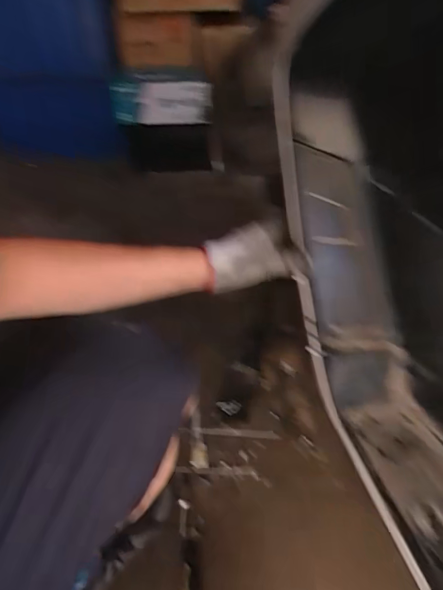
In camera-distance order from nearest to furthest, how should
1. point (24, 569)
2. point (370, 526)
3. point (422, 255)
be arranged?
point (24, 569), point (422, 255), point (370, 526)

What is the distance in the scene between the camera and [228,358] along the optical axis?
862mm

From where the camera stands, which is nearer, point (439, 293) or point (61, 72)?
point (439, 293)

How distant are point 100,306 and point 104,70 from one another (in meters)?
1.263

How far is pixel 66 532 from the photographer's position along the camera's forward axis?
0.340 metres

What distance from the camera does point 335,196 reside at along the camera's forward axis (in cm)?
46.4

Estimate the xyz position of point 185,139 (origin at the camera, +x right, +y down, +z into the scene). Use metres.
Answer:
(-0.134, -0.571, 1.414)

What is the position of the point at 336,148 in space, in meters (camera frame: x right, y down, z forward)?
(0.138, -0.176, 0.461)

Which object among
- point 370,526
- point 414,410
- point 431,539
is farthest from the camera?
point 370,526

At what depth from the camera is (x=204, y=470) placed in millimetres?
705

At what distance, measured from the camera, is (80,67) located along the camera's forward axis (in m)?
1.359

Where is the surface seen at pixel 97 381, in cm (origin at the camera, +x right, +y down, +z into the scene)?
(-11.7, 8.2, 36.2)

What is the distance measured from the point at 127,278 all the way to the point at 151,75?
3.421ft

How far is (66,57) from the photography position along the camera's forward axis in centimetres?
135.7

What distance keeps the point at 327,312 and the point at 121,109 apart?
117.4 centimetres

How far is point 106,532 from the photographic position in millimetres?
348

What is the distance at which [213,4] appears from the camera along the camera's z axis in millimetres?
1274

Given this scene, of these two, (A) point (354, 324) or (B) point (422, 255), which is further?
(A) point (354, 324)

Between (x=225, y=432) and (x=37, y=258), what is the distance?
51.2 cm

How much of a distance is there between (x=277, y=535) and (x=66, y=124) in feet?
5.218

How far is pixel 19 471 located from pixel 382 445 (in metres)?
0.374

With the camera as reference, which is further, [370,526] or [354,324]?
[370,526]

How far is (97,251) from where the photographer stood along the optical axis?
426 mm
